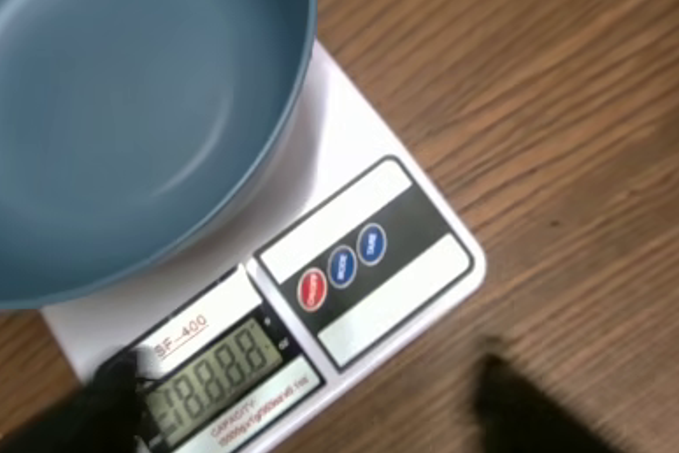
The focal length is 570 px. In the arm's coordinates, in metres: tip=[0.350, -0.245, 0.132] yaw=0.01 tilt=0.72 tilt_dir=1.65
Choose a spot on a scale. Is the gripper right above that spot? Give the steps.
Scale: at (371, 255)
Where the gripper would land: (335, 353)
Gap right in the picture ≈ 0.014 m
Gap up in the picture ≈ 0.037 m
Picture right, in the arm's axes = (cos(yaw), sin(yaw)) = (cos(0.01), sin(0.01)) = (1.000, 0.010)
Picture up, in the arm's axes = (-sin(yaw), cos(yaw)) = (-0.010, 1.000)
Move = gap right * picture right + gap up * picture up = 0.014 * (1.000, 0.010) + 0.037 * (-0.010, 1.000) = (0.014, 0.037) m
Target = tip + move = (0.350, -0.245) + (0.014, 0.037) = (0.364, -0.208) m
Length of the move = sqrt(0.014^2 + 0.037^2) = 0.040 m
Lined up (within 0.02 m)? 0.040 >= 0.02, so no
